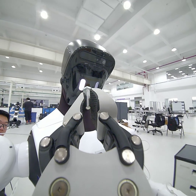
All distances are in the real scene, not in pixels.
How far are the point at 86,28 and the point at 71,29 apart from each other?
0.66m

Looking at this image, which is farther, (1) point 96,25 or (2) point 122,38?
(2) point 122,38

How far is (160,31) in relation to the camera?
3461mm

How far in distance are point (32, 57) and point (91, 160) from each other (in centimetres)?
534.3

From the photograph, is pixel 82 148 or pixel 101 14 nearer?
pixel 82 148

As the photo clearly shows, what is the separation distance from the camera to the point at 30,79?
6.12 m

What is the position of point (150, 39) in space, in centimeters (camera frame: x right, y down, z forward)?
(247.4, -273.4, 394.6)

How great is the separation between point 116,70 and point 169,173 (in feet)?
19.03

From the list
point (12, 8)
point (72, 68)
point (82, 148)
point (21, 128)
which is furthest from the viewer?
point (21, 128)

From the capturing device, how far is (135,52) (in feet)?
15.87

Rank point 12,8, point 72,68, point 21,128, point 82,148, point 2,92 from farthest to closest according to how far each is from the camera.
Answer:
point 2,92, point 21,128, point 12,8, point 72,68, point 82,148

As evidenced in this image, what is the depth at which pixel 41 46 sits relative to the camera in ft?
13.77

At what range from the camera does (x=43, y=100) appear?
6153 millimetres

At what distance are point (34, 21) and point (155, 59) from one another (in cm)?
649.5

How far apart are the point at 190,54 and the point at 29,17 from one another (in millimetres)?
8403

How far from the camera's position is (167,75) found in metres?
6.61

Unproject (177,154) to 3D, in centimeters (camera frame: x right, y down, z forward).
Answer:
(66.0, 47.2, 70.4)

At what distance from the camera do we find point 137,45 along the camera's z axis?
169.37 inches

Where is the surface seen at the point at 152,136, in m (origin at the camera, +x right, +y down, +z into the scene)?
(2.227, 1.597, 3.647)

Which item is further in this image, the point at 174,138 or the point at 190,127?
the point at 190,127

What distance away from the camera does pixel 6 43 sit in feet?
11.06

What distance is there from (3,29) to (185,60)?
9606mm

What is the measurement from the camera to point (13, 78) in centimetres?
573.6
